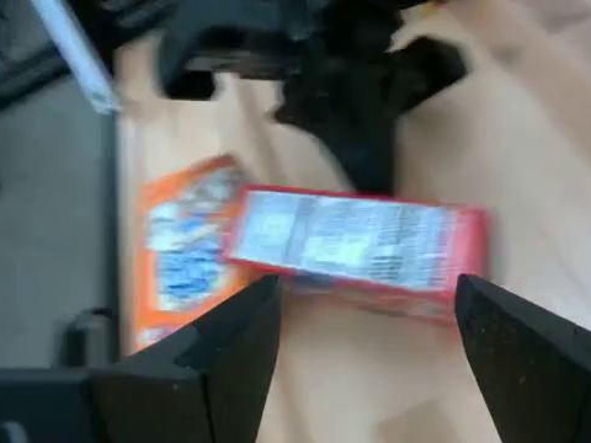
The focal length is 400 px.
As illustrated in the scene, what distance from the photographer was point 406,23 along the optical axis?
327 mm

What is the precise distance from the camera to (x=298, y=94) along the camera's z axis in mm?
193

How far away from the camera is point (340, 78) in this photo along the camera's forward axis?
7.16 inches

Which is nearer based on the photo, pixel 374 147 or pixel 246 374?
pixel 246 374

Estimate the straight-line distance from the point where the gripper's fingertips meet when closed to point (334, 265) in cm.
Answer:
6.7

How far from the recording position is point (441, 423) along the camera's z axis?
0.596ft

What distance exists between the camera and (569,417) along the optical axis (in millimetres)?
59

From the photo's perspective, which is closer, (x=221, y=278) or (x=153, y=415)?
(x=153, y=415)

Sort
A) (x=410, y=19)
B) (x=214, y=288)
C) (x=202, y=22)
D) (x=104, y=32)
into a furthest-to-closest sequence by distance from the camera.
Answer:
(x=104, y=32) > (x=410, y=19) > (x=214, y=288) > (x=202, y=22)

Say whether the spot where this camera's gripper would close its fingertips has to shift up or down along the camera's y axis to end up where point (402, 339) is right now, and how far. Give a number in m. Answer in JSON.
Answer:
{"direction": "down", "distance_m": 0.044}

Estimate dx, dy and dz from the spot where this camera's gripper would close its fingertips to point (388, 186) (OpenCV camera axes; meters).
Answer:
(0.025, -0.037, 0.087)

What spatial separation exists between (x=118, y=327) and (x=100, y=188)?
0.14 meters

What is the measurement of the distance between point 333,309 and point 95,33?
435 mm

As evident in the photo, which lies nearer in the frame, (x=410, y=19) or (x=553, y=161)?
(x=553, y=161)

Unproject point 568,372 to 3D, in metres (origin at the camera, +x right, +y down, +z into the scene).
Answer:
(0.043, 0.024, 0.058)

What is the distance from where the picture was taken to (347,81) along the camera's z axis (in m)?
0.18

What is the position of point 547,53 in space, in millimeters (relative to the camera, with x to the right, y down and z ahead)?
(176, -118, 261)

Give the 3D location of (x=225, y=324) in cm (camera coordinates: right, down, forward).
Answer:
(-1.3, 1.9, 7.5)

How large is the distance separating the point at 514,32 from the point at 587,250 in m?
0.18

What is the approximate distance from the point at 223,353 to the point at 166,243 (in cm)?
19.7

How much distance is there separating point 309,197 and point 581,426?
0.15 metres

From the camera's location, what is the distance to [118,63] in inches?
18.73

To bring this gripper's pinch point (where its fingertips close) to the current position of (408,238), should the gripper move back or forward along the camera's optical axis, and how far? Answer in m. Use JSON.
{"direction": "forward", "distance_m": 0.058}

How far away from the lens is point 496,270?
0.20 m

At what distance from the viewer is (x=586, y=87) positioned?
23.7 cm

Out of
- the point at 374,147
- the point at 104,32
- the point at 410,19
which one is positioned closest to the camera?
the point at 374,147
